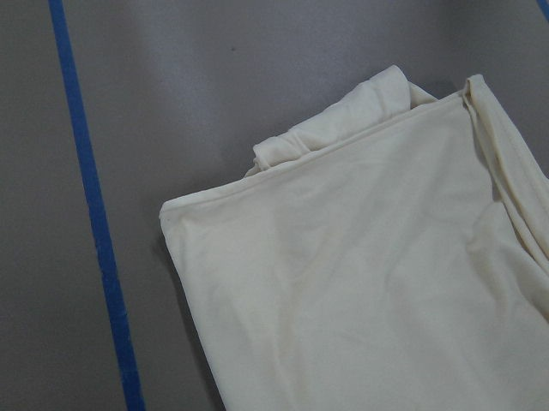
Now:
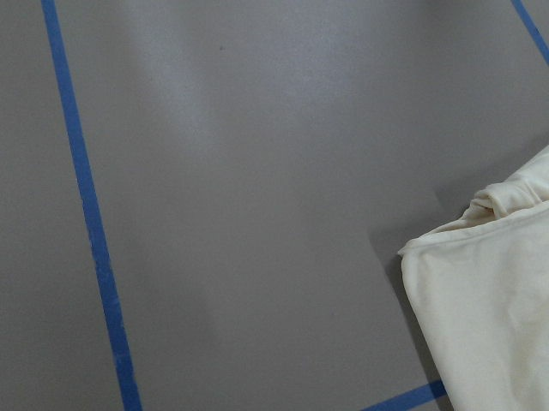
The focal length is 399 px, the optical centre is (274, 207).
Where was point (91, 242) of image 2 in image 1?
[97, 250]
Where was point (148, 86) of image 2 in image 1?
[158, 88]
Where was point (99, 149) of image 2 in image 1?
[107, 153]
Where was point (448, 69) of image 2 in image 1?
[469, 72]
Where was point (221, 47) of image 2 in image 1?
[234, 47]
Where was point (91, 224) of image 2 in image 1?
[98, 231]
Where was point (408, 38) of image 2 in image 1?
[428, 39]
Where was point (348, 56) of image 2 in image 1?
[365, 57]
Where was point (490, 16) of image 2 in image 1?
[513, 17]
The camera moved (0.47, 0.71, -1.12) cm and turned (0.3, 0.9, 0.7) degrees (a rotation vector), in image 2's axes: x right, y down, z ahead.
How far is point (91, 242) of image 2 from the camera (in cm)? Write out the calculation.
Match in image 1: (97, 250)
Lens distortion: small
Corrected for the turn = (97, 250) rotated by (-0.3, -0.9, -0.7) degrees = (90, 255)
Disparity in y = 255 - 242 = 13 px
Pixels from centre = 255 - 207 = 48 px
Depth = (focal length × move down - pixels from centre × move ahead) / disparity = (399 × 0.71 - 48 × (-1.12)) / 13 = (283.29 - (-53.76)) / 13 = 337.05 / 13 = 25.9 cm
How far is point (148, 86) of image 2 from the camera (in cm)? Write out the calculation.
Match in image 1: (158, 88)
Lens distortion: small
Corrected for the turn = (158, 88) rotated by (-0.3, -0.9, -0.7) degrees = (150, 91)
Disparity in y = 91 - 86 = 5 px, too small to triangulate
Depth ≈ 30.1 cm
